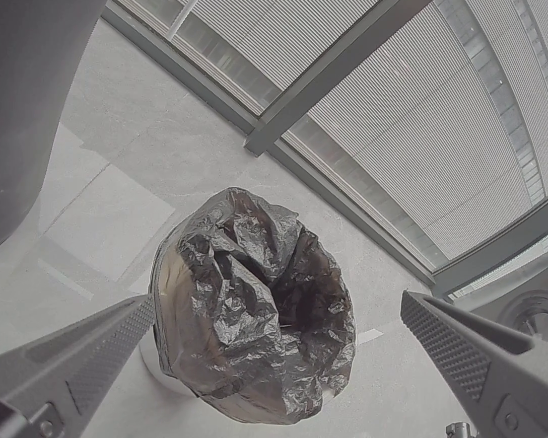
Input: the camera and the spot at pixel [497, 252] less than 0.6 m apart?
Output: No.
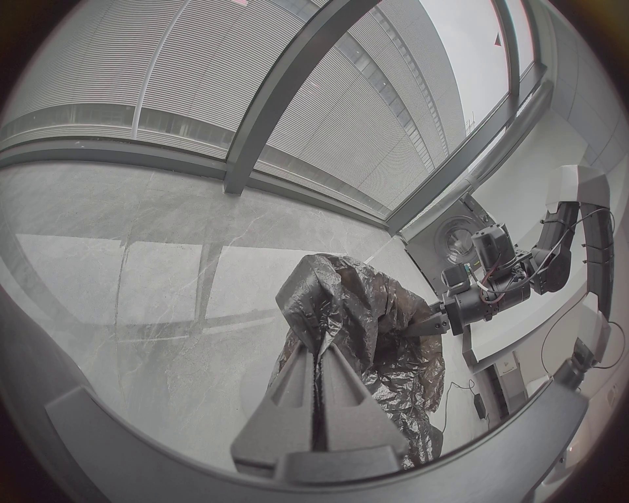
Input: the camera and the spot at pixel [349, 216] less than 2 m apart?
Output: Yes.
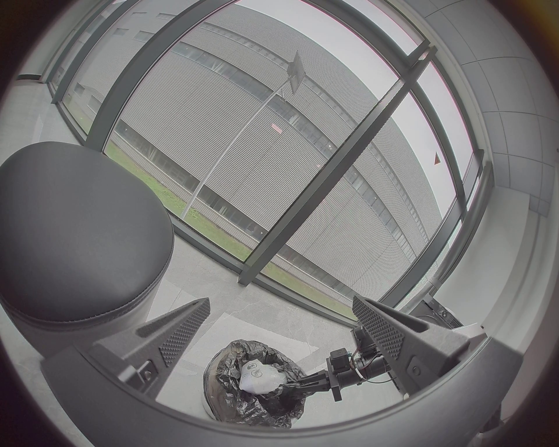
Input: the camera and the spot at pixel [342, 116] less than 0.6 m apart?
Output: No.
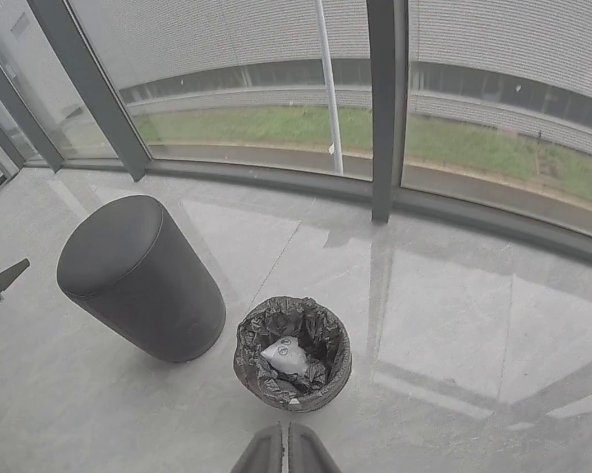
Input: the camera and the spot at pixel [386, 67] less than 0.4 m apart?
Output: No.
